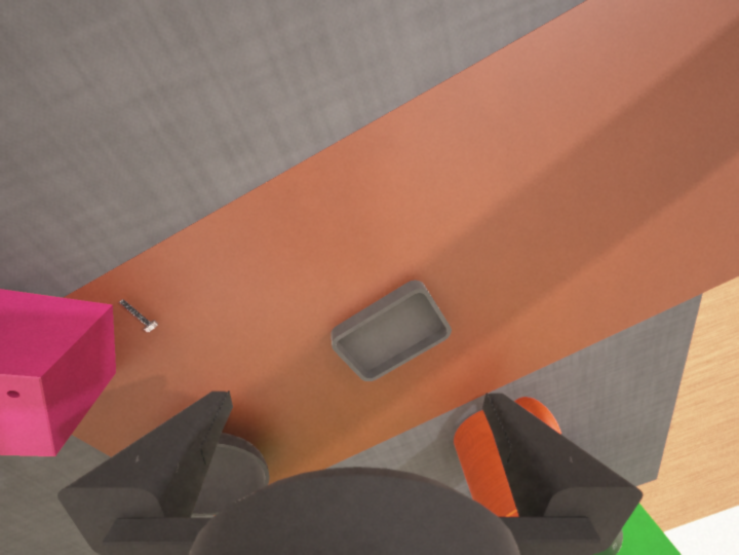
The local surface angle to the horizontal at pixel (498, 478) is 88 degrees.
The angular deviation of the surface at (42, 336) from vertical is 0 degrees.
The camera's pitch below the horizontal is 60 degrees.
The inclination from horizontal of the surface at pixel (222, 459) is 0 degrees.
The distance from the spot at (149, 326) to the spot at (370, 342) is 13.0 centimetres.
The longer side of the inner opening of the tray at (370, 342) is 6.5 centimetres.
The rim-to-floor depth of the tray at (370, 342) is 0.8 centimetres.
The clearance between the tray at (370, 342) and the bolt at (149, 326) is 10.0 centimetres.
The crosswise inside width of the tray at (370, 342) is 4.2 centimetres.
